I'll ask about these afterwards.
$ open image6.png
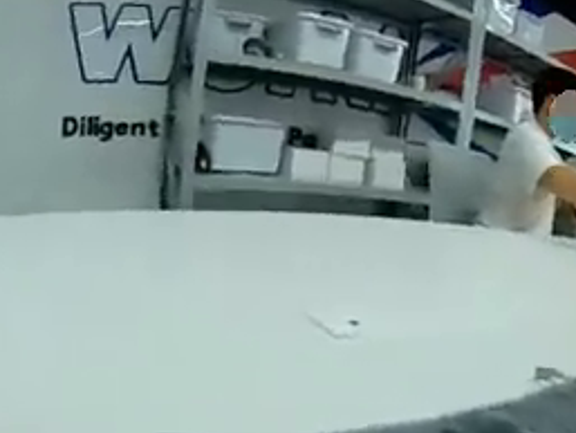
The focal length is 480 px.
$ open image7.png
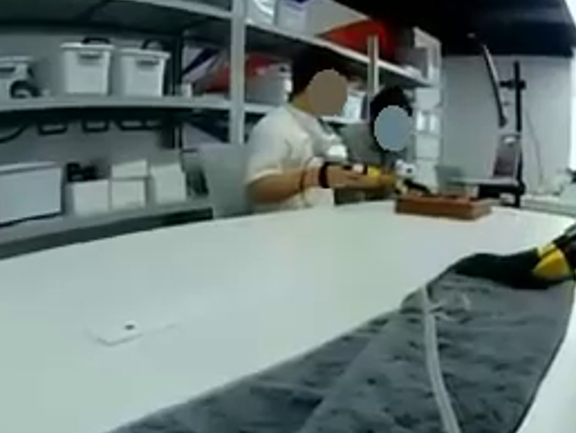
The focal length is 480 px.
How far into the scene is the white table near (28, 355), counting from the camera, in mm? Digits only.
360
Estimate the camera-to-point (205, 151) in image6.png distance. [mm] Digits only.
2358
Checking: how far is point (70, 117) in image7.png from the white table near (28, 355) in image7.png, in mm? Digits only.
2559
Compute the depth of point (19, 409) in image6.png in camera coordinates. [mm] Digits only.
246
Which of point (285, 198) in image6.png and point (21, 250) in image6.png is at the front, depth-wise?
point (21, 250) in image6.png
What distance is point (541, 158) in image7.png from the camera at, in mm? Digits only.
5569
